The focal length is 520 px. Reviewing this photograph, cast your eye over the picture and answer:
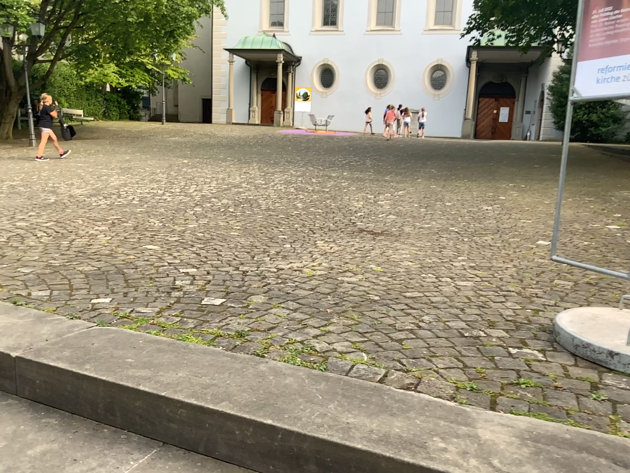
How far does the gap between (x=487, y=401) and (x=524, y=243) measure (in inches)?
119

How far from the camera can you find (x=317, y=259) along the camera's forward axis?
11.3 feet

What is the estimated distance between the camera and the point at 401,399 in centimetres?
147

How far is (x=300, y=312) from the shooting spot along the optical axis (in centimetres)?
226

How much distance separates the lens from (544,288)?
9.46 feet

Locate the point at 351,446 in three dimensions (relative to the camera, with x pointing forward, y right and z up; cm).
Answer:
(126, 10, -50)

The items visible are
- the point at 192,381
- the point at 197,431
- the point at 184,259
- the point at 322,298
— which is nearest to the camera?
the point at 197,431

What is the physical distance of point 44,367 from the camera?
1691 millimetres

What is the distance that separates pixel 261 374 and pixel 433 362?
23.1 inches

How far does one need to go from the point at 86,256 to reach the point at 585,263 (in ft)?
10.9

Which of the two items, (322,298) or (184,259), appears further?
(184,259)

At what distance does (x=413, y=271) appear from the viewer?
3191mm

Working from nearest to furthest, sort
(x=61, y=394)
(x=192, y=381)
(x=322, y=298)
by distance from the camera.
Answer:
(x=192, y=381) < (x=61, y=394) < (x=322, y=298)

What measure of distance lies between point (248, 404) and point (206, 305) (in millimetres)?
944

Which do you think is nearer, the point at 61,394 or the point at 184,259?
the point at 61,394

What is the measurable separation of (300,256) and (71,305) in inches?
62.3

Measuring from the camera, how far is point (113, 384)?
1559 mm

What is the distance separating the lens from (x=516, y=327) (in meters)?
2.16

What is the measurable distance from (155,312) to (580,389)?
5.28 feet

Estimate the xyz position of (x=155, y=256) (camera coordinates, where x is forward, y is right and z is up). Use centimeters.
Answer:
(332, -98, -12)

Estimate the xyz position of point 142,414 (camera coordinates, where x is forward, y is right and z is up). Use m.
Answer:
(1.51, -0.48, -0.51)

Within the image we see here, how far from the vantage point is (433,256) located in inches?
144

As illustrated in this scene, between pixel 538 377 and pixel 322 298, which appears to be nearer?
pixel 538 377
